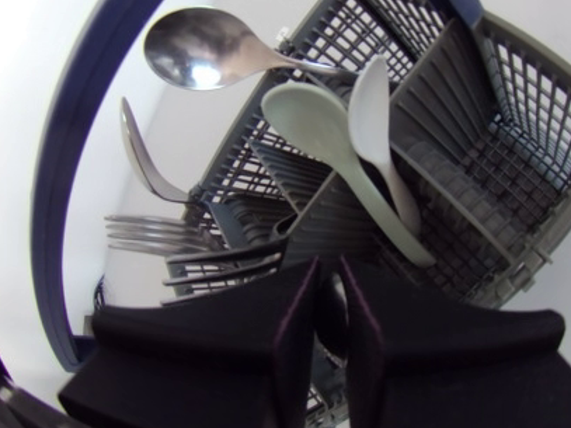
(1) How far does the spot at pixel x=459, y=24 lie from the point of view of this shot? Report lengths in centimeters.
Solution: 8.6
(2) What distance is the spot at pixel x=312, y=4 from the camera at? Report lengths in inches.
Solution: 12.1
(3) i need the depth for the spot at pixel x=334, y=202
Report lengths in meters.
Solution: 0.135
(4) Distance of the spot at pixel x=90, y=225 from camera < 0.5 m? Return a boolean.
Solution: False
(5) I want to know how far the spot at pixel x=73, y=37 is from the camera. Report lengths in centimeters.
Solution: 40.4
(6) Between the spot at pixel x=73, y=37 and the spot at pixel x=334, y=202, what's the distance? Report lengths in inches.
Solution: 22.3
